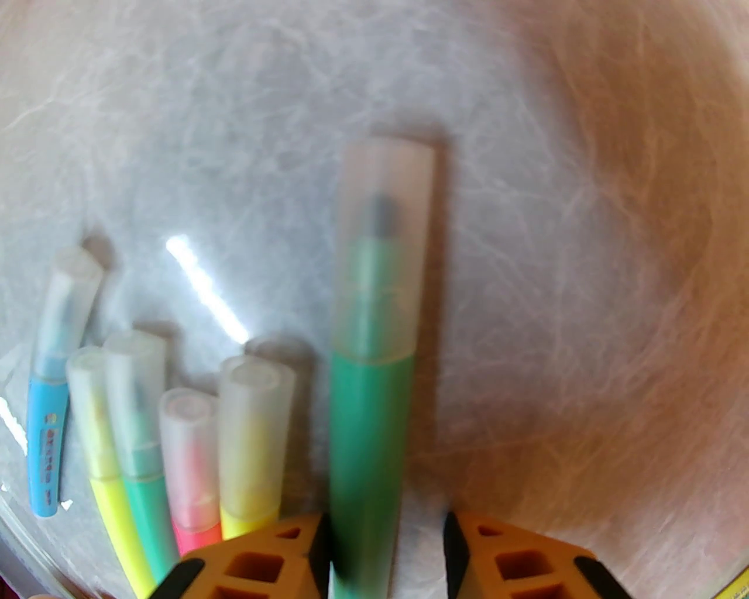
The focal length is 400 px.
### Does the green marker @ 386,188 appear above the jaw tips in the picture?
yes

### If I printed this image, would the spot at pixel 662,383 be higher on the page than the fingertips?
yes

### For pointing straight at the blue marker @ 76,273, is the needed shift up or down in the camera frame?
up

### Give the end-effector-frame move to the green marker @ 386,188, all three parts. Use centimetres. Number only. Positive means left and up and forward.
[0.1, 7.6, 0.7]

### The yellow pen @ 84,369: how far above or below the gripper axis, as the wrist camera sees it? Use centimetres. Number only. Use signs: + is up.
4.0

